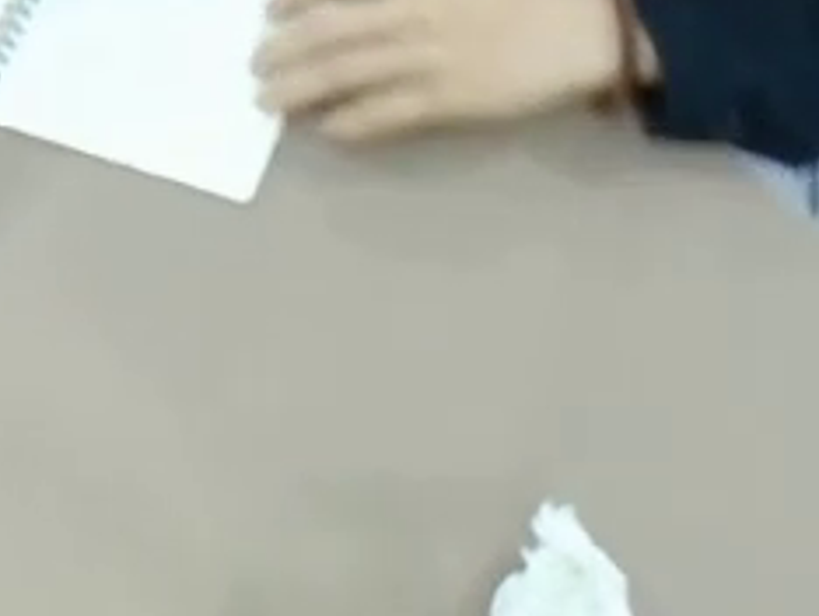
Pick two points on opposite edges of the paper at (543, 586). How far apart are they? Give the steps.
Physical size ~ 5.4 cm
Endpoints: (493, 593), (625, 575)
Size in pixels = sqrt((625 - 493)**2 + (593 - 575)**2) = 133 px
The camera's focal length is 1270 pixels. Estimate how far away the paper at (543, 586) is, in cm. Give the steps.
Distance from the camera = focal length * physical size / size in pixels = 1270 * 5.4 / 133 = 51.6 cm
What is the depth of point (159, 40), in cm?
54.3
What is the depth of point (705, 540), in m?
0.53
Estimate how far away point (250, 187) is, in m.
0.54
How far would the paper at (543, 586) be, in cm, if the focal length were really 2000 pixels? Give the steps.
Distance from the camera = focal length * physical size / size in pixels = 2000 * 5.4 / 133 = 81.2 cm
